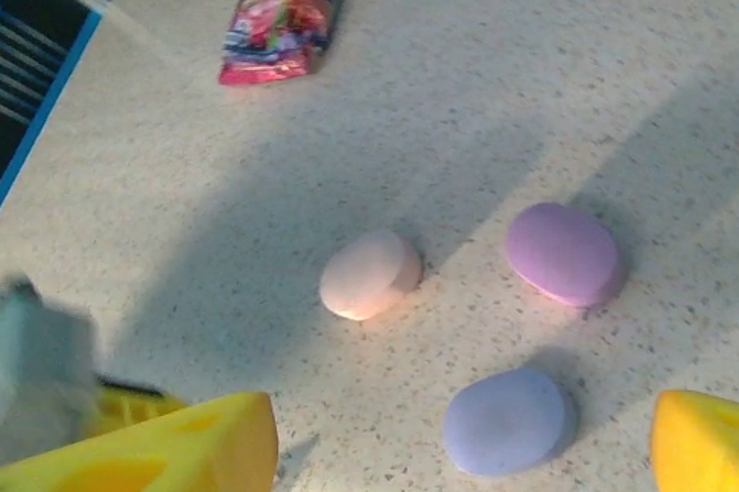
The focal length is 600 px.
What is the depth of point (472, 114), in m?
0.379
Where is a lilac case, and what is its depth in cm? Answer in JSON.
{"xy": [505, 421], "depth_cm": 25.5}
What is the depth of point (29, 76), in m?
0.772
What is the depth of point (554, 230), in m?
0.286
